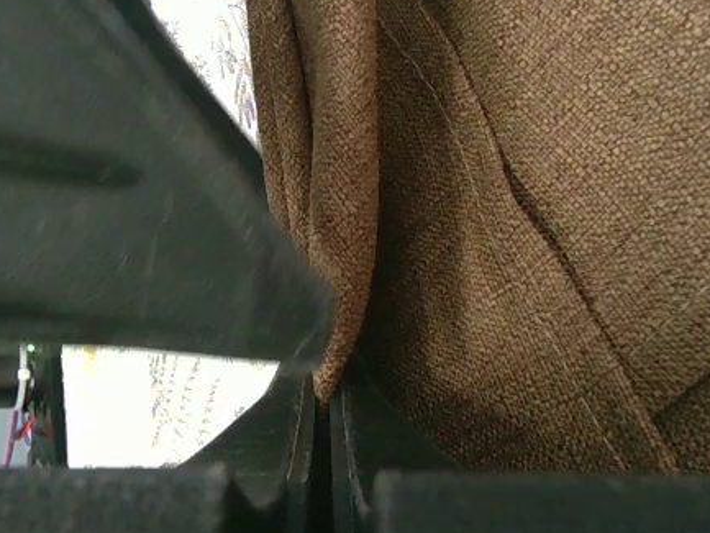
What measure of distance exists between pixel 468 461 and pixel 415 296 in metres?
0.033

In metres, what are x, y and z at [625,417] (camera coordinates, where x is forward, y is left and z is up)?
(0.098, -0.041, -0.023)

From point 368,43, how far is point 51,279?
2.75 inches

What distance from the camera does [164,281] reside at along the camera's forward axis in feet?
0.284

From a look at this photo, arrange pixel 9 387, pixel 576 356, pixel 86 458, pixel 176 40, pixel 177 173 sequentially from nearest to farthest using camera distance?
1. pixel 177 173
2. pixel 576 356
3. pixel 176 40
4. pixel 86 458
5. pixel 9 387

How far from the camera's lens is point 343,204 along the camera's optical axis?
11.6 centimetres

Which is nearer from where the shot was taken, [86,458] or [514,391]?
[514,391]

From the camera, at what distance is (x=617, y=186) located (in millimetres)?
104

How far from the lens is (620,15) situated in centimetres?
10.4

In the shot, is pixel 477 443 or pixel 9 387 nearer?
pixel 477 443

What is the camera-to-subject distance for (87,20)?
0.254ft

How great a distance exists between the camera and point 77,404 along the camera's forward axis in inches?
14.27

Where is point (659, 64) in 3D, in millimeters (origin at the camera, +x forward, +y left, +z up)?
(99, -46, 31)

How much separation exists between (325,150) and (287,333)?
4.3cm

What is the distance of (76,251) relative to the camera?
0.276ft

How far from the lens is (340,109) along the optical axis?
0.118 meters
